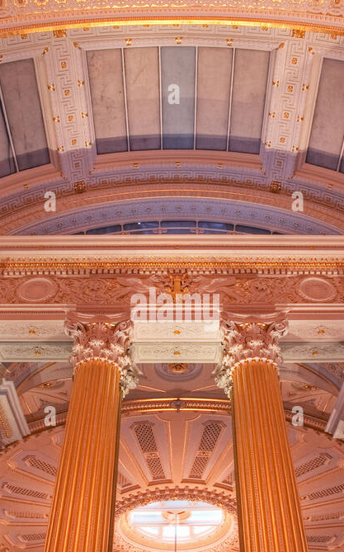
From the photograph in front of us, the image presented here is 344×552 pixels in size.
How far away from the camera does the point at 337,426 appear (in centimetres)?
994

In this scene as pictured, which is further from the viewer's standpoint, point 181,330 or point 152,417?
point 152,417

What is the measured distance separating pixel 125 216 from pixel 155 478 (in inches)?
233

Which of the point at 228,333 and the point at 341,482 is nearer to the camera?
the point at 228,333

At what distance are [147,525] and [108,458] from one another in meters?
9.90

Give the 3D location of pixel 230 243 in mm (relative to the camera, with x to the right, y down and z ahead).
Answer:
(823, -433, 9444)

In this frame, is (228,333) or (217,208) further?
(217,208)

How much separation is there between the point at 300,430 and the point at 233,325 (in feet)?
16.5

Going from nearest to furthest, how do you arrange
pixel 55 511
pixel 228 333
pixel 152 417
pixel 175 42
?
pixel 55 511
pixel 228 333
pixel 175 42
pixel 152 417

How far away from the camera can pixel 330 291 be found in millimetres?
9005

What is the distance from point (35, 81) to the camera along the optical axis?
10.0 meters

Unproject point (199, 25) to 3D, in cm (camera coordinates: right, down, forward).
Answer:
(38, -348, 978)

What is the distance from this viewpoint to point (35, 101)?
33.5ft

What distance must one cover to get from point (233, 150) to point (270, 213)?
1188 mm

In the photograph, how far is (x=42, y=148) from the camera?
35.0 ft

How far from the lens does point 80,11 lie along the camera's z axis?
9.43 m

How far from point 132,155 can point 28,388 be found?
416 cm

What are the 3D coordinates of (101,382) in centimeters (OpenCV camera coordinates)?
(-83, 126, 775)

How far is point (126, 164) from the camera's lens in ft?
36.8

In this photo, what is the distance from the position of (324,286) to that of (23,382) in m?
4.90

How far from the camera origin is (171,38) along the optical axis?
998 cm

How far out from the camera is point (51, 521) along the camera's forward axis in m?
6.49

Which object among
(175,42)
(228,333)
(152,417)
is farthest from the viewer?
(152,417)
